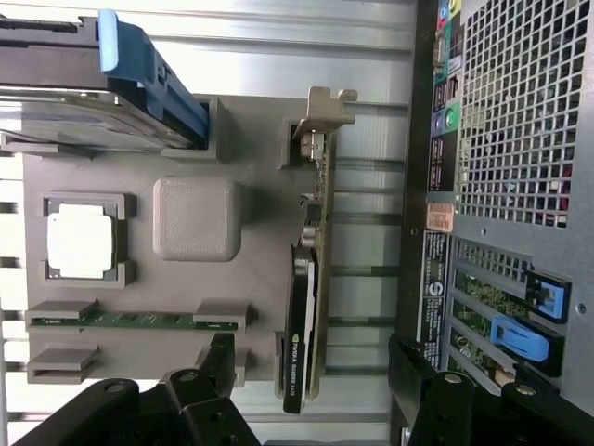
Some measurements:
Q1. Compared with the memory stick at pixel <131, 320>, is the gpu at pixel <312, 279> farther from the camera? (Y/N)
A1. N

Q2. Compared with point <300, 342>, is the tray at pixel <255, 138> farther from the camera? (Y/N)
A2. Y

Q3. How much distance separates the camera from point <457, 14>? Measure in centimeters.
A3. approx. 21.8 centimeters

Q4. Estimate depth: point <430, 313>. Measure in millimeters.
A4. approx. 266 millimeters

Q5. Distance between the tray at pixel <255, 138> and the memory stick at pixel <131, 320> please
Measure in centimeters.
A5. approx. 15.2 centimeters

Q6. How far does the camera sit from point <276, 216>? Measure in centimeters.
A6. approx. 26.5 centimeters

